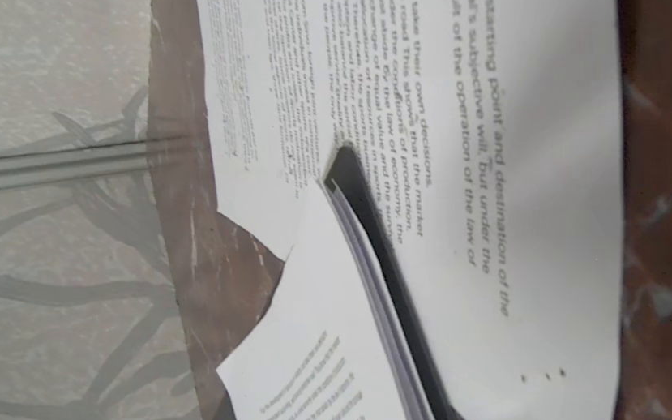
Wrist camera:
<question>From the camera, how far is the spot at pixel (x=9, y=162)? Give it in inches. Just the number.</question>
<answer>30</answer>
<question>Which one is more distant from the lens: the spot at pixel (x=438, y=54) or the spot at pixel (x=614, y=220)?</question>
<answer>spot at pixel (x=438, y=54)</answer>
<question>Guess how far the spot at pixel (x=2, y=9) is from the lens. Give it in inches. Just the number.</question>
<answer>21</answer>
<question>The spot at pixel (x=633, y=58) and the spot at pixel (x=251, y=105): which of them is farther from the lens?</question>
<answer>spot at pixel (x=251, y=105)</answer>
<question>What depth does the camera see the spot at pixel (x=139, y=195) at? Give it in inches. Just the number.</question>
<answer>32</answer>
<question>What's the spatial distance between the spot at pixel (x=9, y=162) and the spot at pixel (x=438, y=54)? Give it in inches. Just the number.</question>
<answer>30</answer>
